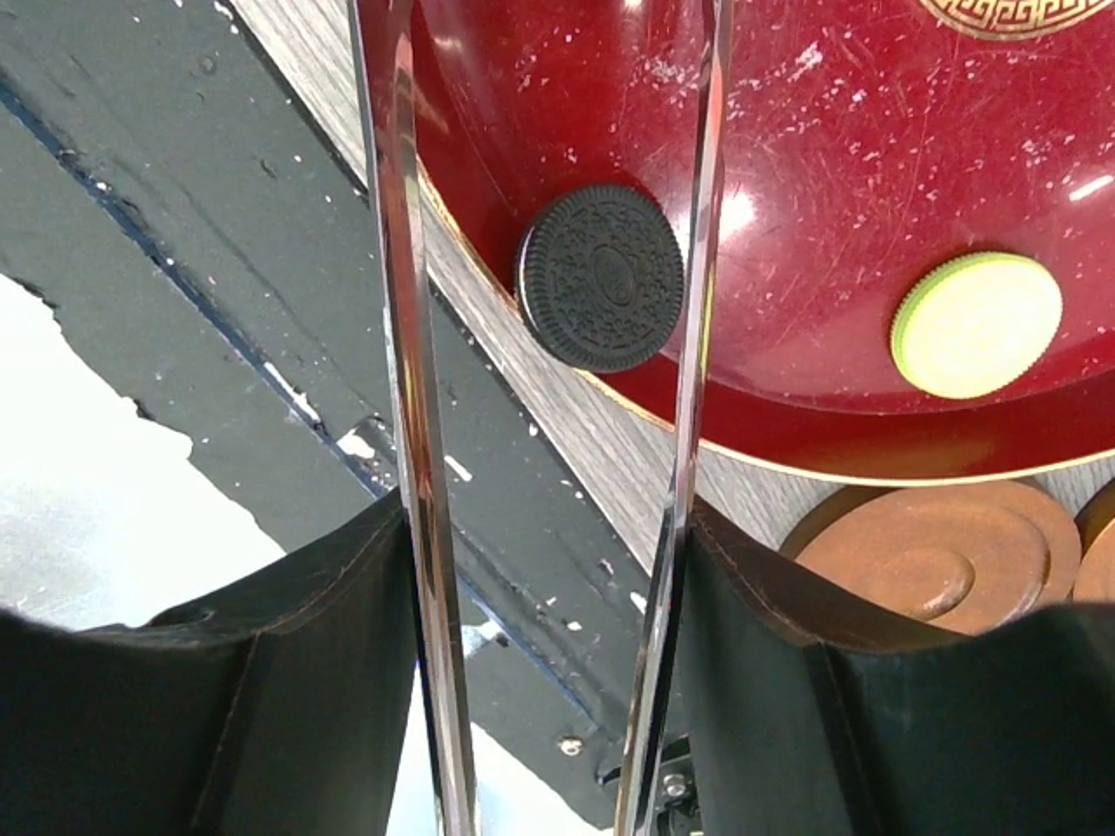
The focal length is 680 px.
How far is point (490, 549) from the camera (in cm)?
25.0
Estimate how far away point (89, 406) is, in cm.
21.2
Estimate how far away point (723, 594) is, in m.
0.092
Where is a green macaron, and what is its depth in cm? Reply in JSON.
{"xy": [976, 324], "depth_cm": 19.1}
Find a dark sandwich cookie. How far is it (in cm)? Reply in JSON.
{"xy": [601, 276], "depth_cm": 16.6}
